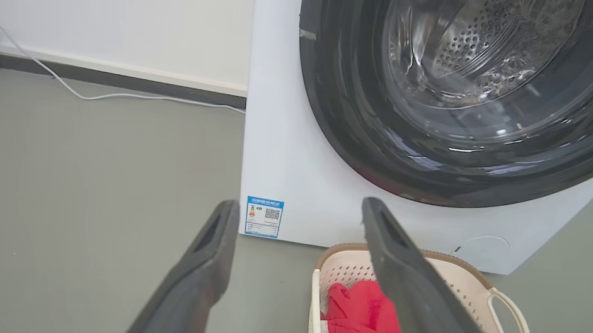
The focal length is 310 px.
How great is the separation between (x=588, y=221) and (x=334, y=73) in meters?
0.93

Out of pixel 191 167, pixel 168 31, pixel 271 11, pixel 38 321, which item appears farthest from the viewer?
pixel 168 31

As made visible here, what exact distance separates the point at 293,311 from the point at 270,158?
265 mm

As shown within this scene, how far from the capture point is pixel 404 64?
396 mm

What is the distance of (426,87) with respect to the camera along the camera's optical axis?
0.41 metres

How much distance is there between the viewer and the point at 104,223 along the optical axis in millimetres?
600

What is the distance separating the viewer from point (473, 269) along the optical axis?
477 millimetres

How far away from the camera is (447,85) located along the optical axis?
0.41 metres

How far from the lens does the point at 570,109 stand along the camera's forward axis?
14.93 inches

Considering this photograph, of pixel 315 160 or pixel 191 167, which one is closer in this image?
pixel 315 160

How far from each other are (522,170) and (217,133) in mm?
709

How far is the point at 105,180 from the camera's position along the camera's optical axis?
0.68 metres

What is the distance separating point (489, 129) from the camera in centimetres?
42.3

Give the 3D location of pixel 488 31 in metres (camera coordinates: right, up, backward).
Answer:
(0.240, 0.170, -0.368)

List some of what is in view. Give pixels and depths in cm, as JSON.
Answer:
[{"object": "basket", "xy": [343, 269], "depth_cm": 48.2}]

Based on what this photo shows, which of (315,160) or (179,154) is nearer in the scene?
(315,160)

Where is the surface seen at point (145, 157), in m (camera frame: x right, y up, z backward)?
(-0.371, 0.024, -0.756)

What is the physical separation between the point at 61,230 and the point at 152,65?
0.58 meters
